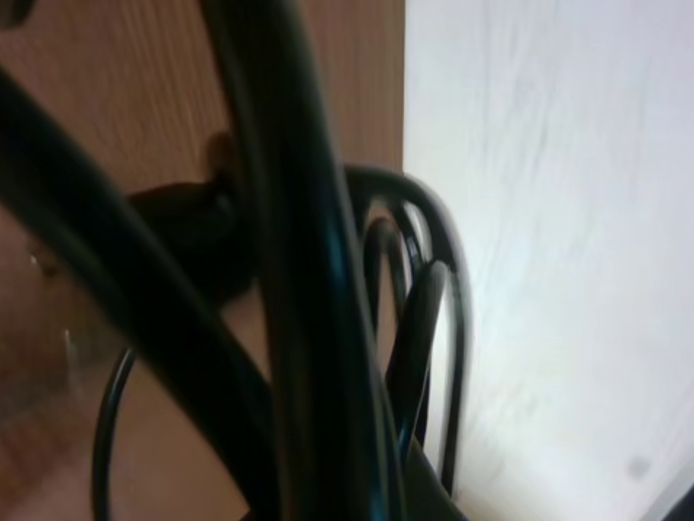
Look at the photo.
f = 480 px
camera to the spot at pixel (630, 152) distance pls
(A) 612 millimeters
(B) 349 millimeters
Answer:
B
How far is the spot at pixel (527, 210) to the spot at pixel (91, 315)?
(A) 367 millimeters
(B) 514 millimeters
Answer:
A
Looking at this photo, what's the depth of the spot at pixel (513, 259)?
(A) 309 millimeters
(B) 1141 millimeters
(C) 478 millimeters
(D) 739 millimeters
Answer:
C
Report the depth value at the spot at pixel (76, 88).
(A) 117 millimeters
(B) 538 millimeters
(C) 251 millimeters
Answer:
C
Distance from camera to the spot at pixel (564, 394) minus distance to the spot at pixel (582, 73): what is it?
(A) 327 millimeters
(B) 1023 millimeters
(C) 185 millimeters
(D) 578 millimeters
Answer:
C
The spot at pixel (527, 210) — depth?
(A) 440 millimeters
(B) 259 millimeters
Answer:
A
